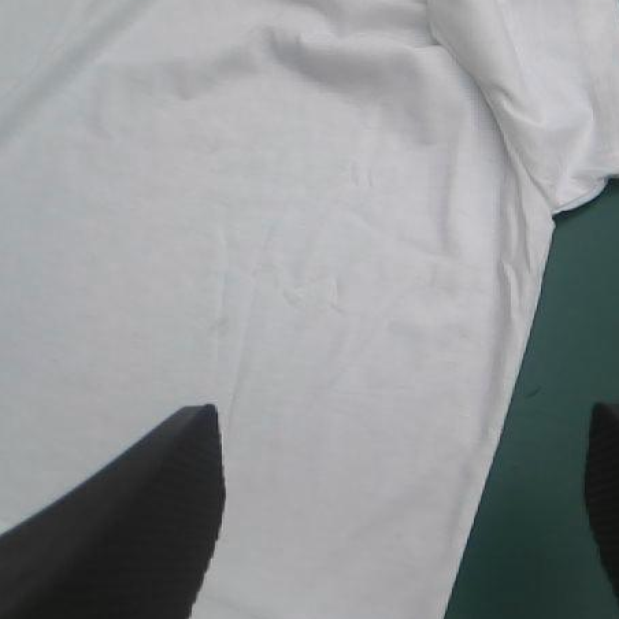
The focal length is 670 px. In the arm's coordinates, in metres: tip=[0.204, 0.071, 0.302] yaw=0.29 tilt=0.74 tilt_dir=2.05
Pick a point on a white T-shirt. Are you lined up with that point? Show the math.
White T-shirt: pixel (266, 197)
Spot straight below the gripper: (465, 502)
Offset right in the image ≈ -0.114 m
Offset up in the image ≈ 0.169 m
Image right, in the arm's axes = (cos(yaw), sin(yaw)) = (cos(0.29), sin(0.29)) = (0.958, 0.286)
Image up, in the arm's axes = (-sin(yaw), cos(yaw)) = (-0.286, 0.958)
Move = offset right × image right + offset up × image up = -0.114 × (0.958, 0.286) + 0.169 × (-0.286, 0.958) = (-0.158, 0.129) m
Target = tip + move = (0.204, 0.071) + (-0.158, 0.129) = (0.046, 0.200) m
Distance to move = √((-0.158)² + 0.129²) = 0.204 m
Lined up (within 0.02 m)? 0.204 ≥ 0.02, so no
